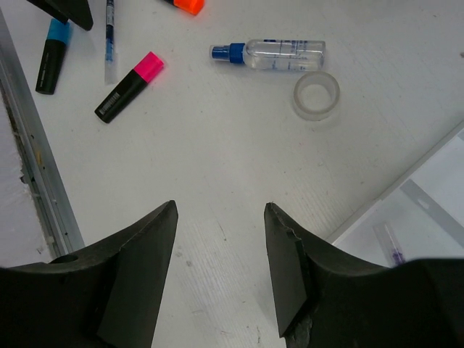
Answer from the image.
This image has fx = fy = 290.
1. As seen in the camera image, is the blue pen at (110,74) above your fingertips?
Yes
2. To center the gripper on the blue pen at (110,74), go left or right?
Left
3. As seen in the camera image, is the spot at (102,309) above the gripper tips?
No
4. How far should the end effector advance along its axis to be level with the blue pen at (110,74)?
25.9 cm
